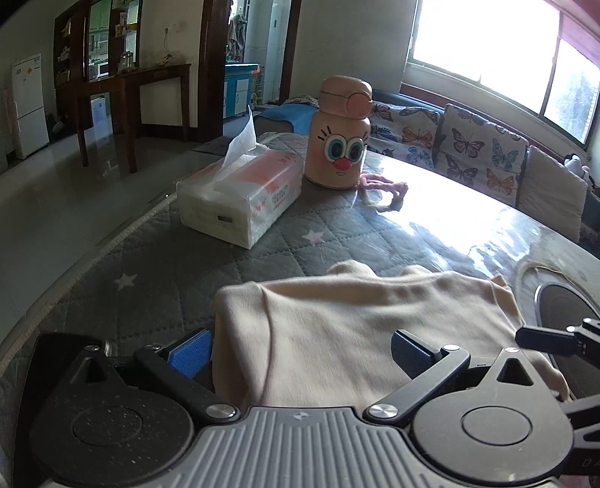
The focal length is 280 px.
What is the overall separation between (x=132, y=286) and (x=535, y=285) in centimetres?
48.5

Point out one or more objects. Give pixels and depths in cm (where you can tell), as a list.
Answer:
- folded cream garment (348, 333): 17.9 cm
- quilted table cover (157, 285): 21.7 cm
- pink cartoon bottle (343, 131): 32.2 cm
- dark round inset (566, 311)
- tissue pack (240, 198): 22.9 cm

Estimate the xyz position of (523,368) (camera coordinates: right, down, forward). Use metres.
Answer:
(0.076, 0.036, 0.069)

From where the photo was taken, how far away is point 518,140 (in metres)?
1.256

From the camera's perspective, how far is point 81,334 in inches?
6.08

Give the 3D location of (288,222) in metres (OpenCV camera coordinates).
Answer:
(-0.016, -0.045, 0.305)

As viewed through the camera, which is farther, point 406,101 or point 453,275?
point 406,101

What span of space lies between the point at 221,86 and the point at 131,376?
110.05 inches

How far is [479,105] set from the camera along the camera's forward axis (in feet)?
5.914

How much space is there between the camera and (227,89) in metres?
2.620

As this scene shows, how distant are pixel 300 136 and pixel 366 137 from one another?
0.259 m

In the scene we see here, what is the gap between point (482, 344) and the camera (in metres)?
0.180

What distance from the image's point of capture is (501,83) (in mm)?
1676

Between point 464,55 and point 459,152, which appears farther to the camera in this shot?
point 464,55

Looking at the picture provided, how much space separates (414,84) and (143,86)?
2626mm

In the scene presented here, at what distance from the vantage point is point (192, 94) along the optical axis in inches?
81.17

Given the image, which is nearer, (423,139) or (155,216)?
(155,216)

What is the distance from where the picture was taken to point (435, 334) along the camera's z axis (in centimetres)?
18.4
